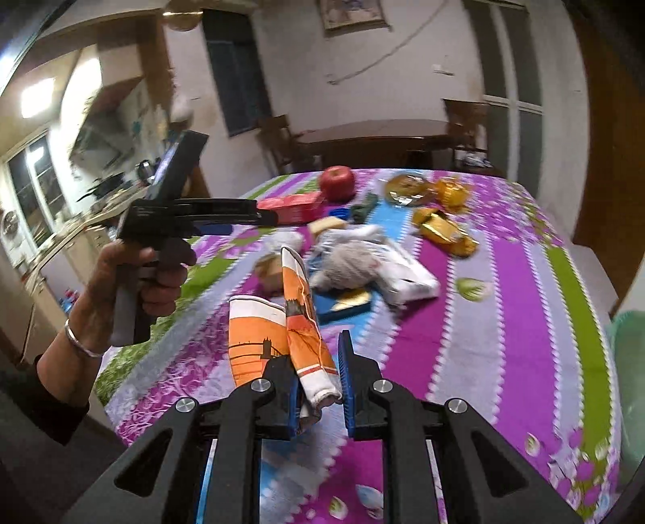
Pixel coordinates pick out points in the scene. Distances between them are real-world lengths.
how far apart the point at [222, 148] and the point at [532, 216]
~73.5 in

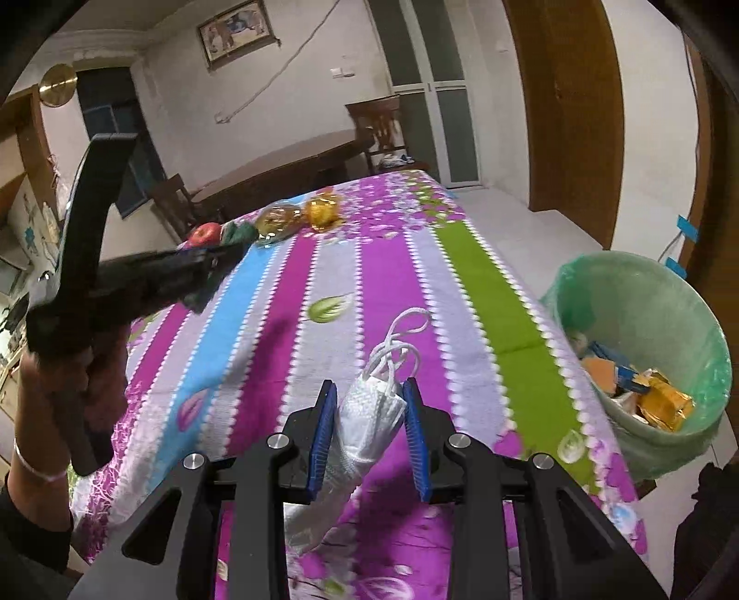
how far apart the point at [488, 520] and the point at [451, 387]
~5.2 in

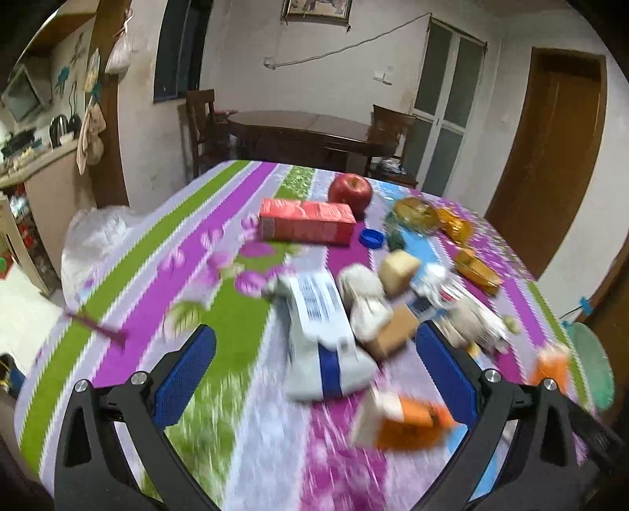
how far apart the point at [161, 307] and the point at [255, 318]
~4.0 in

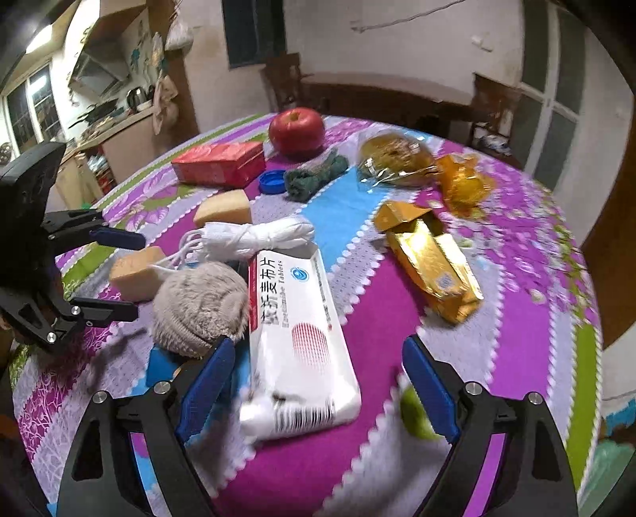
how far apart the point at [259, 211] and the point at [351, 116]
~43.3 in

